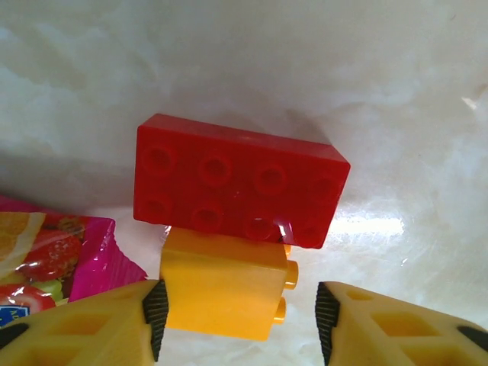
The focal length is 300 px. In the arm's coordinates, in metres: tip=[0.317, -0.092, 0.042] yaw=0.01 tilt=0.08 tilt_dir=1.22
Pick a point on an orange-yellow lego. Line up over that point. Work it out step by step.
Orange-yellow lego: pixel (226, 281)
Spot straight below the gripper: (241, 295)
Gap right in the image ≈ -0.005 m
Gap up in the image ≈ 0.006 m
Image right, in the arm's axes = (cos(yaw), sin(yaw)) = (cos(0.01), sin(0.01)) = (1.000, 0.010)
Image up, in the arm's axes = (-sin(yaw), cos(yaw)) = (-0.010, 1.000)
Move = gap right × image right + gap up × image up = -0.005 × (1.000, 0.010) + 0.006 × (-0.010, 1.000) = (-0.005, 0.006) m
Target = tip + move = (0.317, -0.092) + (-0.005, 0.006) = (0.312, -0.086) m
Distance to move = √((-0.005)² + 0.006²) = 0.008 m
Lined up to begin with (within 0.02 m)? 0.008 < 0.02, so yes
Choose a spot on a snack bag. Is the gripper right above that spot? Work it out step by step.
Snack bag: pixel (59, 258)
Spot straight below the gripper: (241, 295)
Gap right in the image ≈ -0.059 m
Gap up in the image ≈ 0.010 m
Image right, in the arm's axes = (cos(yaw), sin(yaw)) = (cos(0.01), sin(0.01)) = (1.000, 0.010)
Image up, in the arm's axes = (-sin(yaw), cos(yaw)) = (-0.010, 1.000)
Move = gap right × image right + gap up × image up = -0.059 × (1.000, 0.010) + 0.010 × (-0.010, 1.000) = (-0.059, 0.009) m
Target = tip + move = (0.317, -0.092) + (-0.059, 0.009) = (0.258, -0.083) m
Distance to move = √((-0.059)² + 0.009²) = 0.060 m
Lined up (within 0.02 m)? 0.060 ≥ 0.02, so no
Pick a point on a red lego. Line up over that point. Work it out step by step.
Red lego: pixel (210, 178)
Spot straight below the gripper: (241, 295)
Gap right in the image ≈ -0.010 m
Gap up in the image ≈ 0.035 m
Image right, in the arm's axes = (cos(yaw), sin(yaw)) = (cos(0.01), sin(0.01)) = (1.000, 0.010)
Image up, in the arm's axes = (-sin(yaw), cos(yaw)) = (-0.010, 1.000)
Move = gap right × image right + gap up × image up = -0.010 × (1.000, 0.010) + 0.035 × (-0.010, 1.000) = (-0.010, 0.035) m
Target = tip + move = (0.317, -0.092) + (-0.010, 0.035) = (0.307, -0.057) m
Distance to move = √((-0.010)² + 0.035²) = 0.036 m
Lined up to begin with (within 0.02 m)? 0.036 ≥ 0.02, so no
